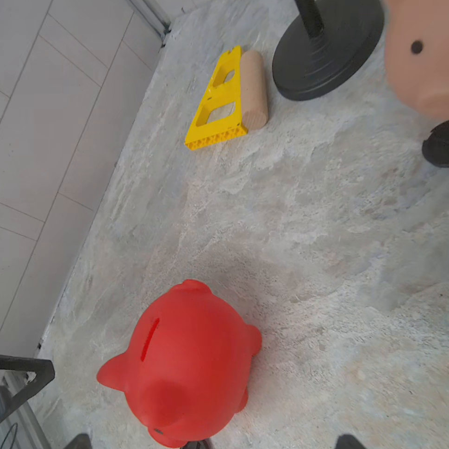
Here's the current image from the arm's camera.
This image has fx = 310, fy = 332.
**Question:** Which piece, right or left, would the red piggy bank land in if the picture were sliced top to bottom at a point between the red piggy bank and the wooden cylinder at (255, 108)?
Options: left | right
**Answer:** left

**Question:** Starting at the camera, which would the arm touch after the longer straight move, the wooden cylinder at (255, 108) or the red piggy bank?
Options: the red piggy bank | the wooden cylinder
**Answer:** the wooden cylinder

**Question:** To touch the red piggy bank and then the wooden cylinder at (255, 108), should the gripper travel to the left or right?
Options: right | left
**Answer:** right

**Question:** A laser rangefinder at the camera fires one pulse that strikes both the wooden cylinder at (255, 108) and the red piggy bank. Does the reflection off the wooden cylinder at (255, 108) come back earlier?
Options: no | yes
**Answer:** no

